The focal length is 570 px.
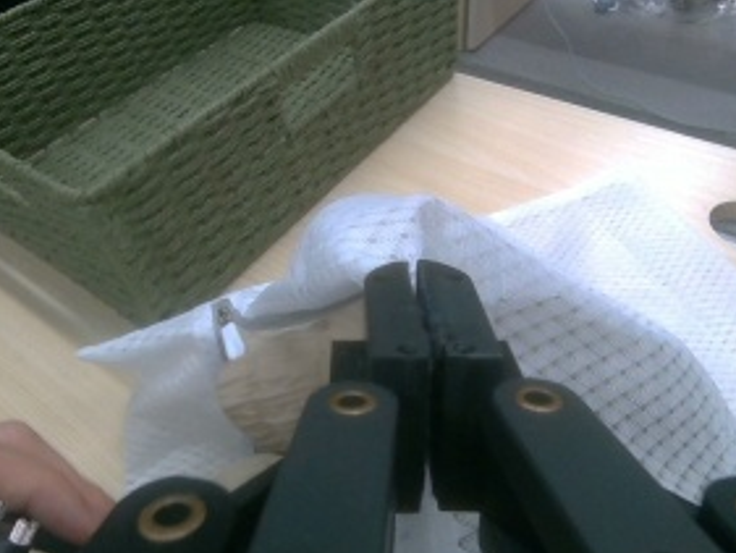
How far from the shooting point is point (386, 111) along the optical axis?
470 mm

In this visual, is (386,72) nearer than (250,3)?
Yes

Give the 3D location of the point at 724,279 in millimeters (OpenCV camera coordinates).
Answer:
(228, 2, 364)

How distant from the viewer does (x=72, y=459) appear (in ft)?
1.035

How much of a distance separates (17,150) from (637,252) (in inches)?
19.63

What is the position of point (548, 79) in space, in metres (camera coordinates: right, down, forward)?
(0.583, -0.634, 1.830)

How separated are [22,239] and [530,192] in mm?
377

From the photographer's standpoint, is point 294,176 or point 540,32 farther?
point 540,32

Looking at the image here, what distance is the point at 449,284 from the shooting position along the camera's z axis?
0.103 m

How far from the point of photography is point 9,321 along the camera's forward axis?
1.251ft

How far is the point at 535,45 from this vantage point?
196.4 cm

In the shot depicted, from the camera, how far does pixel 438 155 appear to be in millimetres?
466

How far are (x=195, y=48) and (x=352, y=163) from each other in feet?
0.846

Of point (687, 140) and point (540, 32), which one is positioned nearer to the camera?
point (687, 140)

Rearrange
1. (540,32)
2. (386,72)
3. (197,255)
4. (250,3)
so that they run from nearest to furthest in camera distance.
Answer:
(197,255) → (386,72) → (250,3) → (540,32)

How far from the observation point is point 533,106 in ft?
1.652

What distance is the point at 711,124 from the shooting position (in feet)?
5.368

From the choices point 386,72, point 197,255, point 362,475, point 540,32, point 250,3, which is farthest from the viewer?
point 540,32

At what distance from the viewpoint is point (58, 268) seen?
403 millimetres

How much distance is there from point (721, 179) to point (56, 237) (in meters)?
0.467

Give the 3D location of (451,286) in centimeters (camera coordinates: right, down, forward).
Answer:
(1.5, 0.2, 10.2)

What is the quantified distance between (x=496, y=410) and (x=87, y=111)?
55.3cm

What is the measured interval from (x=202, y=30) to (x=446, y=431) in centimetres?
60.6
